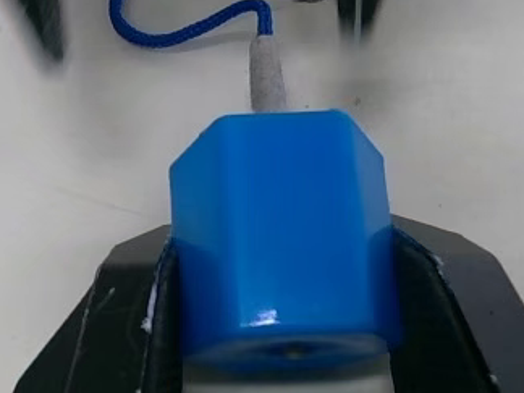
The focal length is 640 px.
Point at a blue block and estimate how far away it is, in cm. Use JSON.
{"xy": [280, 211], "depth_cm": 7.7}
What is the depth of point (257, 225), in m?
0.077
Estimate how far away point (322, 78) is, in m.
0.115
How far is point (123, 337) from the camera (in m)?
0.069
